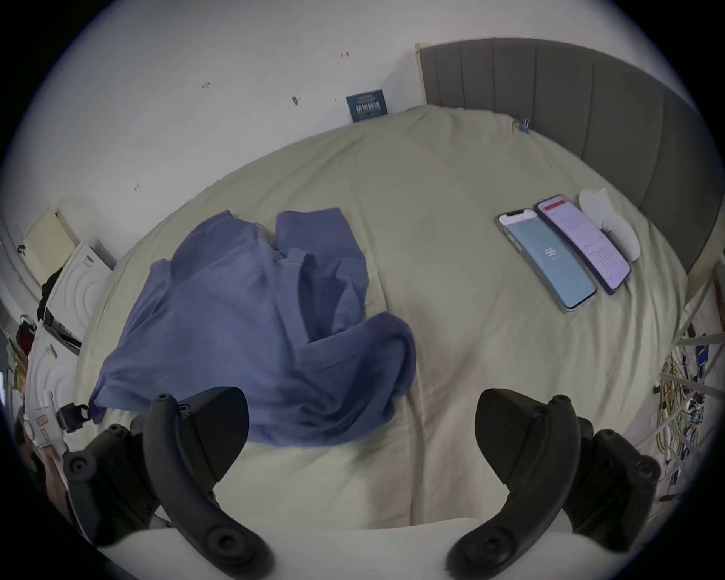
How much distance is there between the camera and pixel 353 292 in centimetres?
22.3

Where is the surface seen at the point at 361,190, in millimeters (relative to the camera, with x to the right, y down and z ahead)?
(-3, -176, 355)

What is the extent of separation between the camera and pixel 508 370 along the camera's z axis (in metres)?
0.151

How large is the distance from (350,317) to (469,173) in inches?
13.65

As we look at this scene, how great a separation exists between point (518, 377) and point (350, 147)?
0.660 m

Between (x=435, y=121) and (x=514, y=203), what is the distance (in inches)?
22.23

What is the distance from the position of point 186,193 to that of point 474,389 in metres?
1.352

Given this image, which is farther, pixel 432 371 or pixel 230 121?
pixel 230 121

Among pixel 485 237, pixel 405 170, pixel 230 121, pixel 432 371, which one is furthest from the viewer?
pixel 230 121

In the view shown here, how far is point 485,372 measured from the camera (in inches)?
6.14

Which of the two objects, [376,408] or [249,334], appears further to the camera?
[249,334]

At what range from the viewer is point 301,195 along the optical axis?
40.1 centimetres

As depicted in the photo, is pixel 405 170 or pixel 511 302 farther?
pixel 405 170

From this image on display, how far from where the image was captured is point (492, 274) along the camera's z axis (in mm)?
210

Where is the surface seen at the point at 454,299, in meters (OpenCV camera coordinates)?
(0.092, 0.009, 0.204)

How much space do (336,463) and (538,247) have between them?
12.83 inches

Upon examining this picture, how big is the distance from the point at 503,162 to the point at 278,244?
18.23 inches

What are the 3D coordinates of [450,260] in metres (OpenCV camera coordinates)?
(0.101, -0.035, 0.232)

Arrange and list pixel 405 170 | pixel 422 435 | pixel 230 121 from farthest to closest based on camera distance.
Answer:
1. pixel 230 121
2. pixel 405 170
3. pixel 422 435

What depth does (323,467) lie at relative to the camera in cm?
13.6

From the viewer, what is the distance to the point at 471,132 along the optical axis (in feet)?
1.428

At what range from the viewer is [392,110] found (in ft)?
2.647

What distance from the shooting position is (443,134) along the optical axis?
0.465 m
